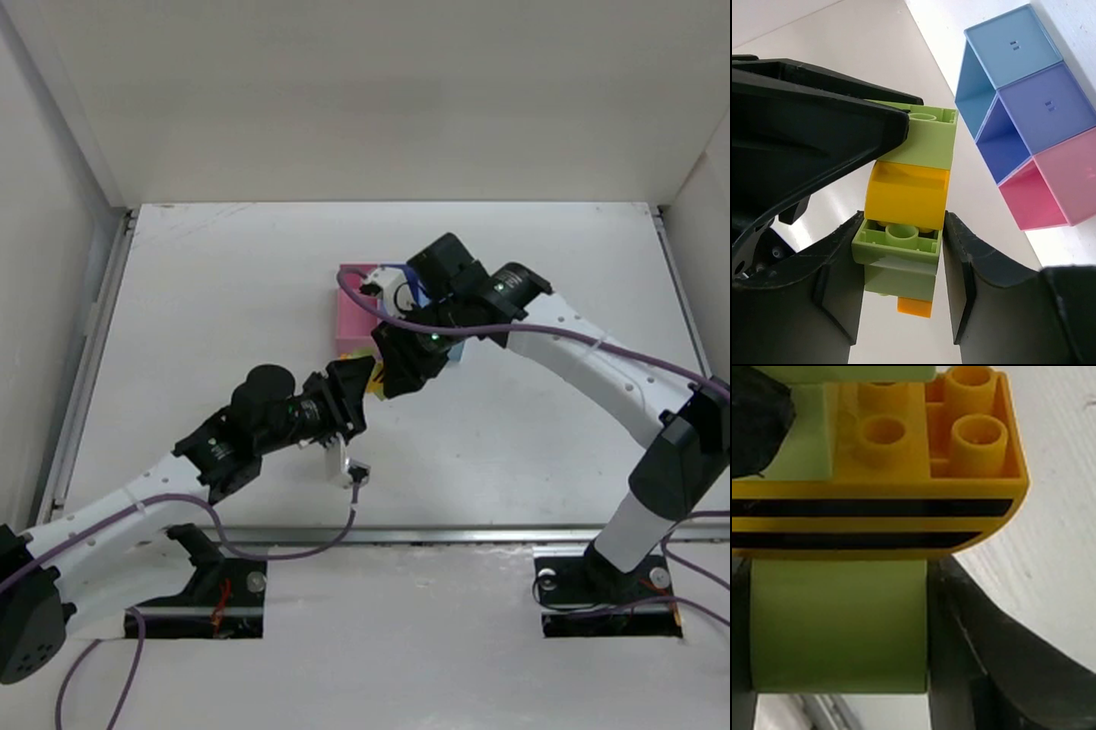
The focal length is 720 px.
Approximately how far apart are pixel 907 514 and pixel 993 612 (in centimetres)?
2.3

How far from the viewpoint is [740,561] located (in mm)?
131

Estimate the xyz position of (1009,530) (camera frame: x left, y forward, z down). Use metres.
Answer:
(-0.043, 0.330, -0.008)

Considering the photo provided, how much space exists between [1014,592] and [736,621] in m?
0.238

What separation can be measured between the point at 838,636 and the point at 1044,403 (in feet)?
0.661

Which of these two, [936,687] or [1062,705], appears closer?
[1062,705]

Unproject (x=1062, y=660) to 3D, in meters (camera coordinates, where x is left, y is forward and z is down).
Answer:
(-0.018, 0.091, 0.013)

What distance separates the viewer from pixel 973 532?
123 millimetres

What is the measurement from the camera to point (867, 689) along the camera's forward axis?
136mm

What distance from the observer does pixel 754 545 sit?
125 mm

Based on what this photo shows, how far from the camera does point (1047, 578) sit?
13.11 inches

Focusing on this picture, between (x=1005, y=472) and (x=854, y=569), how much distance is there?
1.29 inches

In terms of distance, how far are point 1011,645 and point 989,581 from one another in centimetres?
24.9

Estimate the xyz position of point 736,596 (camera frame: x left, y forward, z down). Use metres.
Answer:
(0.029, 0.117, 0.008)

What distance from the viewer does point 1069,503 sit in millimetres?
317

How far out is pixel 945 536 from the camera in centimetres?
12.4

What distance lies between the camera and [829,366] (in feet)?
0.318

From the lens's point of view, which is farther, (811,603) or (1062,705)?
(811,603)

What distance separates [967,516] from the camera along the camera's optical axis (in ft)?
0.392

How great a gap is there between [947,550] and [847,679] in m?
0.031
